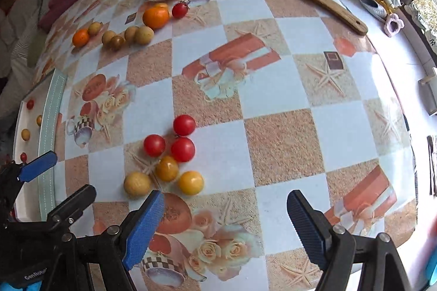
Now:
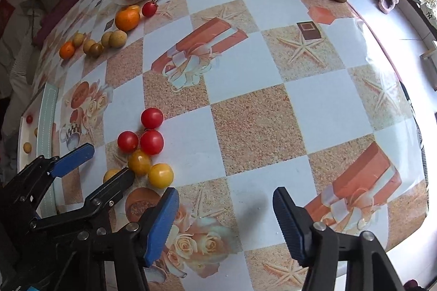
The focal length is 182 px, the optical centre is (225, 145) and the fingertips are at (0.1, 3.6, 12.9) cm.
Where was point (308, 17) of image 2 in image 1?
[333, 47]
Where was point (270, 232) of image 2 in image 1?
[289, 238]
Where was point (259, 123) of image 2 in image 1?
[287, 141]
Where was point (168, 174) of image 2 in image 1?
[200, 181]
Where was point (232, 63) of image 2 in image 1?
[265, 82]
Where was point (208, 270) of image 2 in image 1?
[229, 273]
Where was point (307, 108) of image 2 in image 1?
[328, 132]
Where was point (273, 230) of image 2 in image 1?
[292, 236]
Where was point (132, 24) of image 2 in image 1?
[161, 23]
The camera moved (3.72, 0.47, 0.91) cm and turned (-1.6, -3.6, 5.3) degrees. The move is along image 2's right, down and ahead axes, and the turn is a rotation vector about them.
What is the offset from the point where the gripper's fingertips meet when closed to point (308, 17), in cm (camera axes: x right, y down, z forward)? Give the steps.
In image 1: (333, 47)
Lens distortion: too large to triangulate
Depth ~ 14.1 cm
Right of the camera ~ 8.7 cm
Down from the camera ~ -13.5 cm
From the fingertips = (right, down, depth) - fingertips = (8.7, -13.5, 14.1) - (0.1, 3.6, 12.9) = (8.6, -17.1, 1.2) cm
Between the fingers? no
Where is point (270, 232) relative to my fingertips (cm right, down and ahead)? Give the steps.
In image 1: (289, 238)
Lens distortion: too large to triangulate
Depth ~ 12.5 cm
Right of the camera ~ 3.5 cm
Down from the camera ~ 6.7 cm
From the fingertips = (right, down, depth) - fingertips = (3.5, 6.7, 12.5) - (0.1, 3.6, 12.9) = (3.4, 3.1, -0.4) cm
Between the fingers? no
